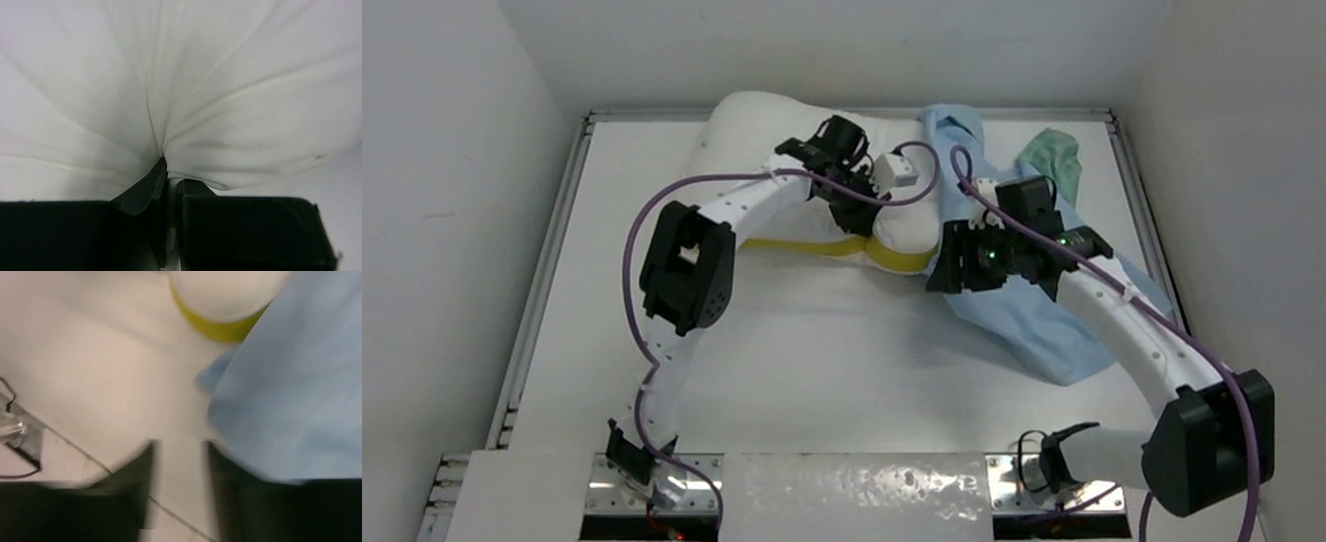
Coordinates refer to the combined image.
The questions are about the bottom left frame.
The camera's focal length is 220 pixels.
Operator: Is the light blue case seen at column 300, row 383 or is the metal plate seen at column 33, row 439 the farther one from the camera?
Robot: the metal plate
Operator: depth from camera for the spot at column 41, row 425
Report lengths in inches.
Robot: 18.1 in
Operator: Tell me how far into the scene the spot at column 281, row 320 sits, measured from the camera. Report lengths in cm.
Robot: 22.9 cm
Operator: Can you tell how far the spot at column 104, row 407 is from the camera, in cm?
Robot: 37.6 cm
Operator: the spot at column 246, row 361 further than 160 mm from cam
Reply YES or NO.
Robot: YES
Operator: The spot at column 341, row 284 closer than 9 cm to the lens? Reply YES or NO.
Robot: NO
